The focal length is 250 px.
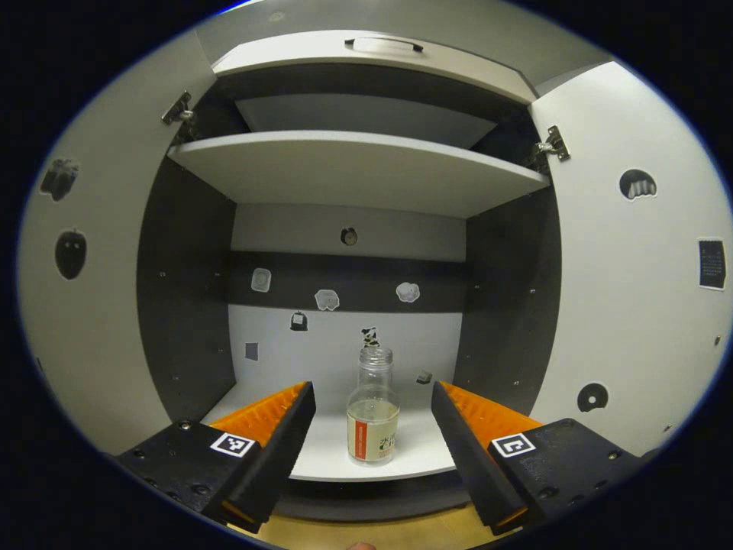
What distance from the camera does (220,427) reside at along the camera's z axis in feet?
0.246

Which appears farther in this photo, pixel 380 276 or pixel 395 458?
pixel 380 276

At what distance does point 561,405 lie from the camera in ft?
0.545

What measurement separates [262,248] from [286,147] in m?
0.266

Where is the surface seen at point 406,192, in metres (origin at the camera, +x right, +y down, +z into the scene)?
(0.062, -0.147, 0.358)

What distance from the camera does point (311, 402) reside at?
134mm

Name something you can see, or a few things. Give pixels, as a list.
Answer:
- small clear glass bottle [372,416]

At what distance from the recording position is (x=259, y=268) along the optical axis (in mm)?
440

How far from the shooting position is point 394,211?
0.464 m

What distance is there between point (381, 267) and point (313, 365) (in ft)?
0.851

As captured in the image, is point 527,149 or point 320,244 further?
point 320,244

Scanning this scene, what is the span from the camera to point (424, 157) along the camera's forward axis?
9.37 inches

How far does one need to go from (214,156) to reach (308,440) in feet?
1.502

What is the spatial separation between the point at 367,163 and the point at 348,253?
21.9 centimetres

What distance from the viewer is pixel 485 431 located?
78 mm

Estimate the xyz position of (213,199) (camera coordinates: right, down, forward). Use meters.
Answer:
(-0.255, -0.142, 0.330)

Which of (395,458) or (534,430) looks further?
(395,458)

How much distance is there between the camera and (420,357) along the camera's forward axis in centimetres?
46.8
